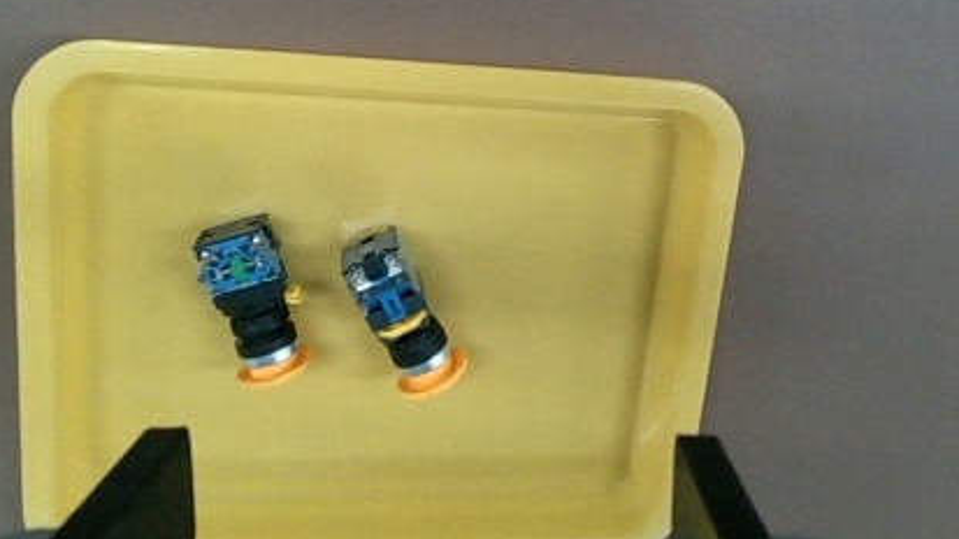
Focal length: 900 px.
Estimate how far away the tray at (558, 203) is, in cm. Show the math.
Physical size: about 32.9 cm
Edge pixels: (20, 297), (708, 343)
Size in the image = sqrt((708 - 20)^2 + (343 - 297)^2) = 690 px
Depth = focal length * physical size / size in the image = 900 * 32.9 / 690 = 42.9 cm
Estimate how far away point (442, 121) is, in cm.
43.9
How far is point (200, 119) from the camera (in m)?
0.42
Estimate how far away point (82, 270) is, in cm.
42.3
